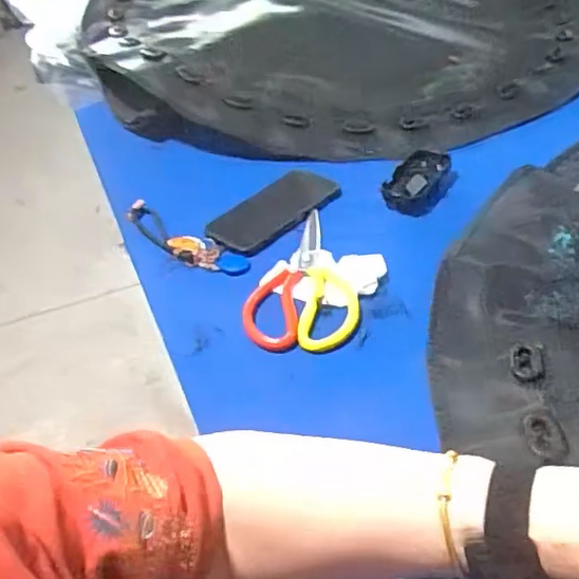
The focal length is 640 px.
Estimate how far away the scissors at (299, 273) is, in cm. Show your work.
Edges: (313, 210), (313, 352)
Real size across the line of sight ≈ 14.6 cm
Size in pixels = 352 - 210 = 142 px
Distance from the camera = focal length × real size / size in pixels = 640 × 14.6 / 142 = 65.8 cm
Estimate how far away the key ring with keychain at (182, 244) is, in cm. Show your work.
Edges: (129, 209), (243, 273)
Real size across the line of sight ≈ 15.1 cm
Size in pixels = √((243 - 129)² + (273 - 209)²) = 131 px
Distance from the camera = focal length × real size / size in pixels = 640 × 15.1 / 131 = 73.8 cm
